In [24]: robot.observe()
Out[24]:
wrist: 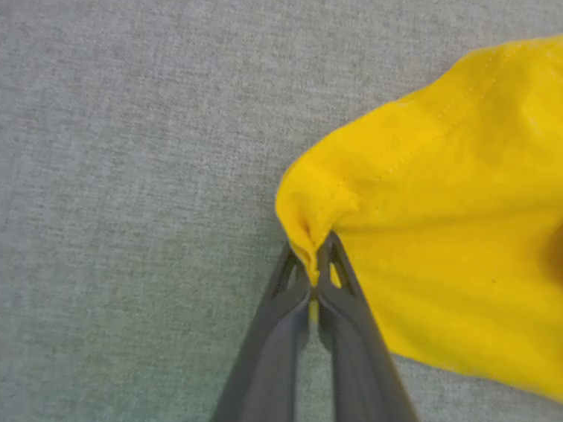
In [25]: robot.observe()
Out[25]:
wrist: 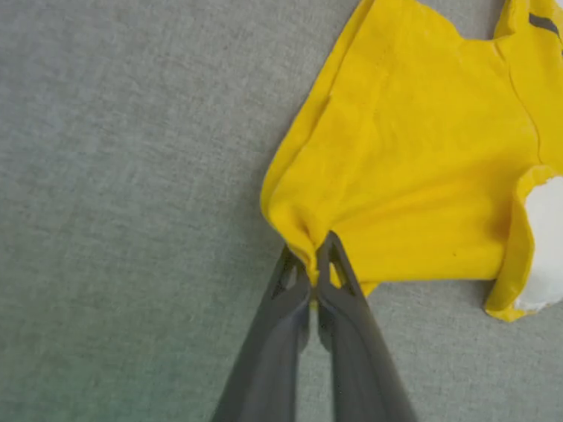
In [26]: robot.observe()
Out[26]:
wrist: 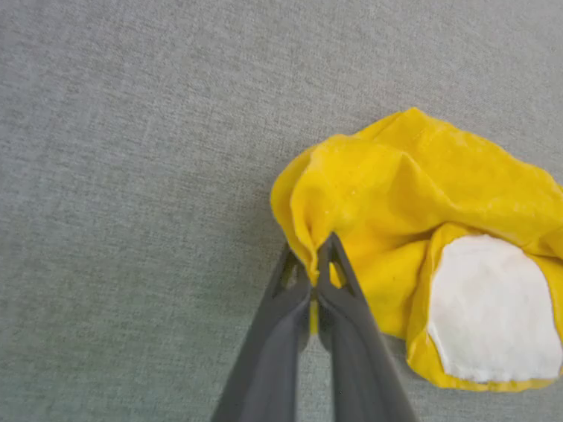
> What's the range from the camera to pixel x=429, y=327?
Around 15.1 cm
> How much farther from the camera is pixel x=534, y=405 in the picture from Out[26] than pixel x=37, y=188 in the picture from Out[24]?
6.7 cm
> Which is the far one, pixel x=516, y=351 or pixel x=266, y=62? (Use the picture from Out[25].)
Pixel x=516, y=351
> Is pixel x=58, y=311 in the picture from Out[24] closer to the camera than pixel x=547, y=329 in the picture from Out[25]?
Yes
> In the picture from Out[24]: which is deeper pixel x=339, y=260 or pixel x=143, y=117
Pixel x=143, y=117
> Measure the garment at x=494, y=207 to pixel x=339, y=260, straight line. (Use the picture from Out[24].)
Around 6.9 cm
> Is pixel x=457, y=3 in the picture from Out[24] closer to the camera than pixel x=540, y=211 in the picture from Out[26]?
Yes
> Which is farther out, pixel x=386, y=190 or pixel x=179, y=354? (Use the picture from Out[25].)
Pixel x=386, y=190
